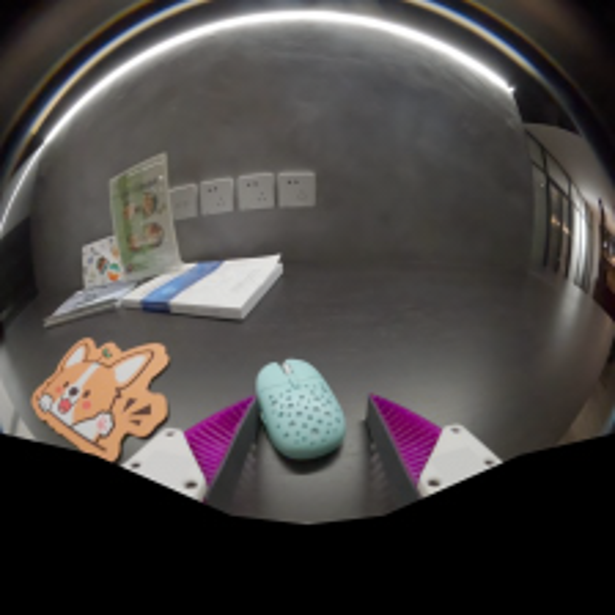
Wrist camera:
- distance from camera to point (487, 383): 19.8 cm
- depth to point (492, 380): 19.9 cm
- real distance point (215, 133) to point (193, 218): 24.2 cm
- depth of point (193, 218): 55.4 cm
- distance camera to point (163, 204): 46.2 cm
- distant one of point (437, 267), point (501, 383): point (437, 267)
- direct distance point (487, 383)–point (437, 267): 46.0 cm
